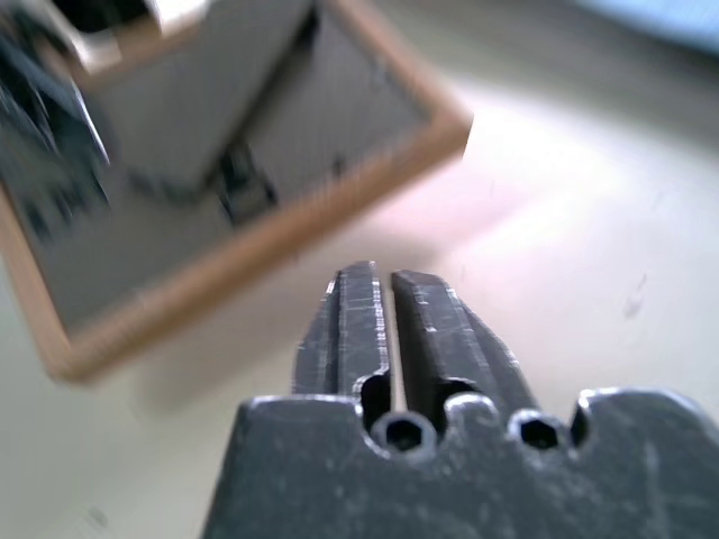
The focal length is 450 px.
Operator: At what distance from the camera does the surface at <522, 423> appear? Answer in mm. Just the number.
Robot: 54
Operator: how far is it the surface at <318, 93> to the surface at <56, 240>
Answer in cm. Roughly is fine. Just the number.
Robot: 10
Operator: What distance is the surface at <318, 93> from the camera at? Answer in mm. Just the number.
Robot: 158
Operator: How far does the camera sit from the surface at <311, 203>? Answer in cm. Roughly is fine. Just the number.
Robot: 14
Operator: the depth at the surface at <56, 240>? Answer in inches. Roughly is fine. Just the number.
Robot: 6
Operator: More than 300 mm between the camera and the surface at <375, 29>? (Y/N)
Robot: N.
